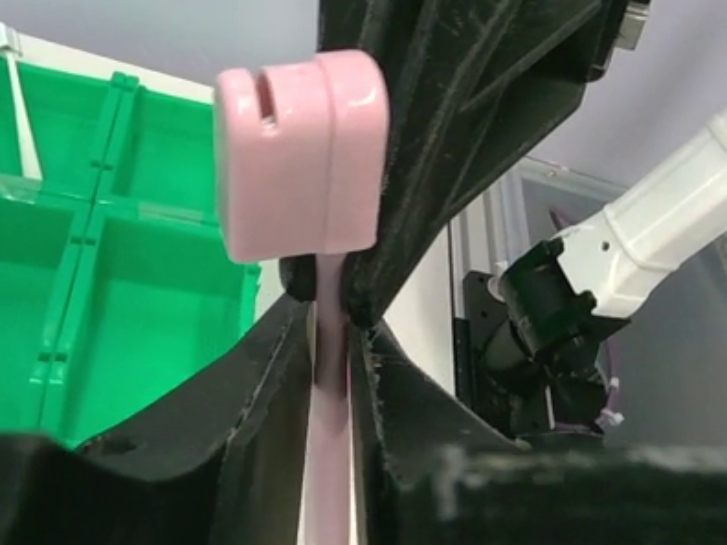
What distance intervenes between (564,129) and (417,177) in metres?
0.743

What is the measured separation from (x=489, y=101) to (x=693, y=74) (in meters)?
0.718

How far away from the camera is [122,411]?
500 millimetres

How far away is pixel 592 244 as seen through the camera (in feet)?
1.654

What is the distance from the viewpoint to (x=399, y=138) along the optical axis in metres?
0.113

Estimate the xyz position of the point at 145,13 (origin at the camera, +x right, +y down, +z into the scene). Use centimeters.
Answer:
(-21.9, -26.1, 70.8)

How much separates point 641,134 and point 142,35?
558 millimetres

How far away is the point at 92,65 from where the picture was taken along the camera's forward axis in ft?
2.258

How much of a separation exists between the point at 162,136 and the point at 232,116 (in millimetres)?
594

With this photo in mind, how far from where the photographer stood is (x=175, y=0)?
0.696 m

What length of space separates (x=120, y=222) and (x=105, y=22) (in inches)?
12.57

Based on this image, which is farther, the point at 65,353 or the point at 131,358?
the point at 131,358

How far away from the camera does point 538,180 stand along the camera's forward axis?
81.9 cm

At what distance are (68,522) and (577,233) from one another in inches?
20.13

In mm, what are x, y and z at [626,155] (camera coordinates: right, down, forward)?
(307, -137, 837)

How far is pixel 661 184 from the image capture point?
0.468 m

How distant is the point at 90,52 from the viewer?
74.5 cm

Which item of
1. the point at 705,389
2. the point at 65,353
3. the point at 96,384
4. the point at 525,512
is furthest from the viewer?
the point at 705,389

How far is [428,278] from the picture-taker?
676mm

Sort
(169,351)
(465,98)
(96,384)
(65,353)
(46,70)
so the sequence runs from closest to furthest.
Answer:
(465,98), (65,353), (96,384), (169,351), (46,70)

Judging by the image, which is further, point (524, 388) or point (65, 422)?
point (524, 388)

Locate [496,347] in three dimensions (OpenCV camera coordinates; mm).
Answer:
(112, 62, 613)

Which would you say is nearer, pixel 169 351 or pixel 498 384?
pixel 169 351
